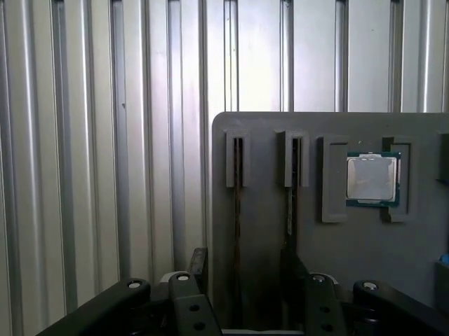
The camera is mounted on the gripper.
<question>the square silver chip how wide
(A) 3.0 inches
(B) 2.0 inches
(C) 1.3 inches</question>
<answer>C</answer>
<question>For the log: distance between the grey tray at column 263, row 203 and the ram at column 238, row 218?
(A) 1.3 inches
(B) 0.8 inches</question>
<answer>B</answer>
